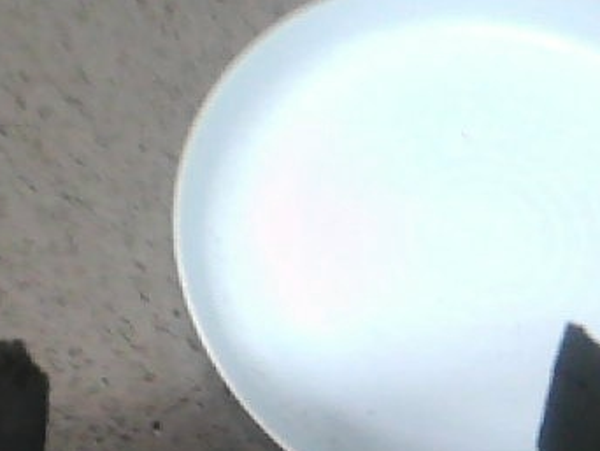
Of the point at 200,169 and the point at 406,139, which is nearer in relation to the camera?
the point at 200,169

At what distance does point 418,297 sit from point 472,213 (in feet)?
0.113

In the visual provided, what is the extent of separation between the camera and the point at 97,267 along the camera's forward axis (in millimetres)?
257

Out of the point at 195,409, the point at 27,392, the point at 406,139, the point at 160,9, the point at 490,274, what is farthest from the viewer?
the point at 160,9

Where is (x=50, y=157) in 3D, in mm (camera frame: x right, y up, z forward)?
(-80, 22, 276)

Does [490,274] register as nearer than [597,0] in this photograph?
Yes

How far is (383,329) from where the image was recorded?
248 mm

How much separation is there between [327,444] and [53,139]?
0.134m

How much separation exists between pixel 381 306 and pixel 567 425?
0.147 metres

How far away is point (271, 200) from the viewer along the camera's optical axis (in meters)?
0.267

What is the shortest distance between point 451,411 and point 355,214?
6.7cm

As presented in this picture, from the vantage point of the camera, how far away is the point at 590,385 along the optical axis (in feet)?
0.327

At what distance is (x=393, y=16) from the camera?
291 mm

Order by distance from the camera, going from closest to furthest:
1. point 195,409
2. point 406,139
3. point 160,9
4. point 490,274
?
1. point 195,409
2. point 490,274
3. point 406,139
4. point 160,9

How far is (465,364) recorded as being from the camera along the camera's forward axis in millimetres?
243

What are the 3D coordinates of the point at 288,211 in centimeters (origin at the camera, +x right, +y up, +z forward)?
(-0.4, 0.4, 26.7)

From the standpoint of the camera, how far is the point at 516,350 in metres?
0.245

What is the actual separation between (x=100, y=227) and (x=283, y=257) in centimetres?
5.7

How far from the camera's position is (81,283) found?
254 mm

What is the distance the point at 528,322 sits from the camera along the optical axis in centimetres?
25.0

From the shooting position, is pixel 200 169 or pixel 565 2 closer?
pixel 200 169

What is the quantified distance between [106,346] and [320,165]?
8.7 centimetres

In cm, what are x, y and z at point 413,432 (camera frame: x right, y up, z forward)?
(3.0, -5.6, 23.2)
